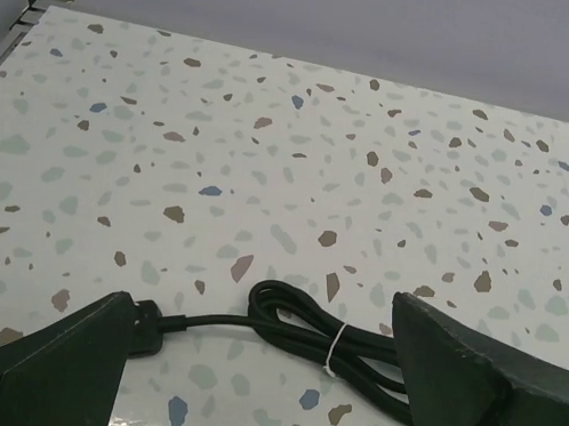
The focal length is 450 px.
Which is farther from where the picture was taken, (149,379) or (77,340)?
(149,379)

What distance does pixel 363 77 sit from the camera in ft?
1.73

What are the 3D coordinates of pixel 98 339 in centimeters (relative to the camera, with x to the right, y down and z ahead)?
(-5.0, 3.4, 11.9)

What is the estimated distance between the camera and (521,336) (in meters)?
0.36

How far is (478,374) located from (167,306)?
27.4 centimetres

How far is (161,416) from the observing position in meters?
0.28

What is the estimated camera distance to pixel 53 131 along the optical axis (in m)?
0.41

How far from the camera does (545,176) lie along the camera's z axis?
0.48 metres

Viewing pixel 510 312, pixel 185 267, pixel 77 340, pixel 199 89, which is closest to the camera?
pixel 77 340

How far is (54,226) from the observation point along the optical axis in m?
0.35

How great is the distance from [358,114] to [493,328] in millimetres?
254

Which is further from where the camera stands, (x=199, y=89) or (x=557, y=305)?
(x=199, y=89)

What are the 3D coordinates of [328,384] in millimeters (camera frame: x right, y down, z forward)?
(31, 121, 311)

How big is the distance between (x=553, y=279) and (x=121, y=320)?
0.40m

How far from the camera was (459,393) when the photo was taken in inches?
3.63

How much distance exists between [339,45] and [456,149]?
18.8 cm

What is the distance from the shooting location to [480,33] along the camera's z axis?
19.87 inches

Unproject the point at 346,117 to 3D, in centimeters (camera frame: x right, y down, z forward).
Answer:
(6.7, -10.2, 48.0)

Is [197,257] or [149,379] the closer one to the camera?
[149,379]

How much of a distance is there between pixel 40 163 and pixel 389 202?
31.2cm

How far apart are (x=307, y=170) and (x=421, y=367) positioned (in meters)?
0.32

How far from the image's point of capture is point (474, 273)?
0.39m

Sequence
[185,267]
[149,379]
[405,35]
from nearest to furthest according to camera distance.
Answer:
[149,379], [185,267], [405,35]
